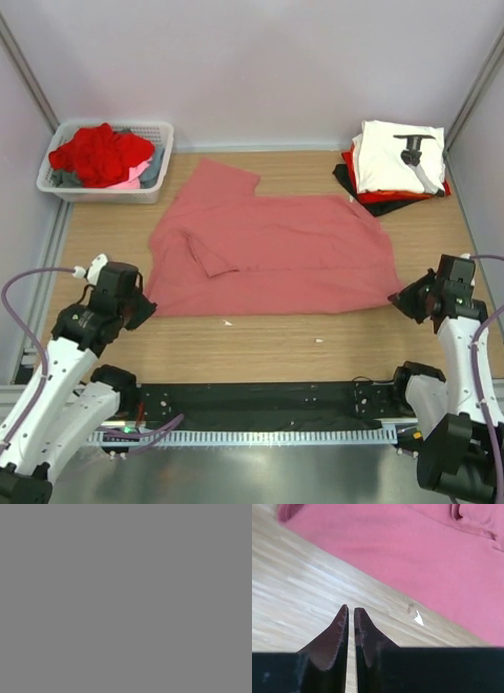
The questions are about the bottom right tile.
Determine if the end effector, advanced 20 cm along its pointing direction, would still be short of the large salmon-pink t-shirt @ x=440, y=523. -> no
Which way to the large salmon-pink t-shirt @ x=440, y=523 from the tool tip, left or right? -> right
